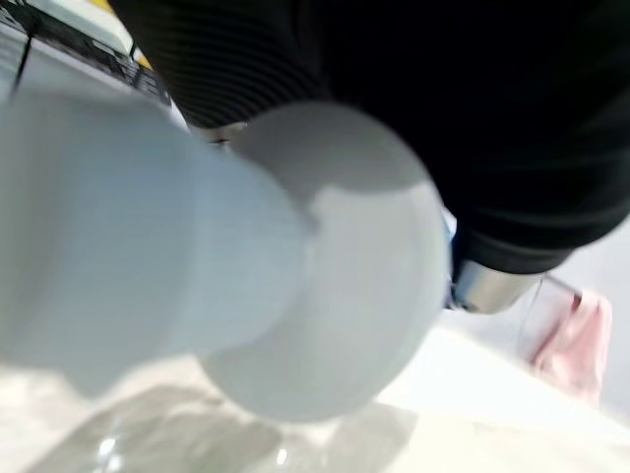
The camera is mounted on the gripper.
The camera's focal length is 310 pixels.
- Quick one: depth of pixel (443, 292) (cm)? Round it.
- 5 centimetres, roughly.
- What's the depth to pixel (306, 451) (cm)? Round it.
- Maybe 15 centimetres.
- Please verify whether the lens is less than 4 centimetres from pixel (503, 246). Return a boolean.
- False
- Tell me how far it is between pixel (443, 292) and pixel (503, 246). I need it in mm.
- Around 22 millimetres.
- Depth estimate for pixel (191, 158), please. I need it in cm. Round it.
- Maybe 6 centimetres.
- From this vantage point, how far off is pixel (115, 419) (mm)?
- Pixel (115, 419) sits about 138 millimetres away.
